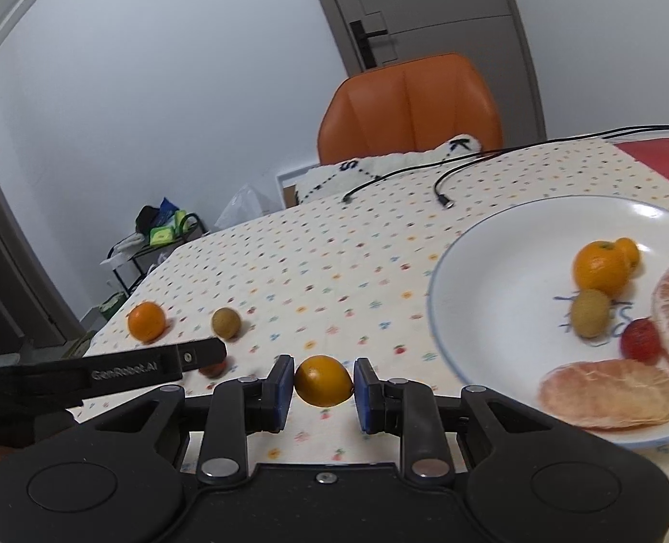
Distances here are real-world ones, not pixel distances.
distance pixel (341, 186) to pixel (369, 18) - 105 cm
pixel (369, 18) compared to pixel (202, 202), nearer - Pixel (369, 18)
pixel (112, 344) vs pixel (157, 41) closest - Pixel (112, 344)
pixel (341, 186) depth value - 82 cm
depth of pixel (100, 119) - 160 cm
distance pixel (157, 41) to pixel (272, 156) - 89 cm
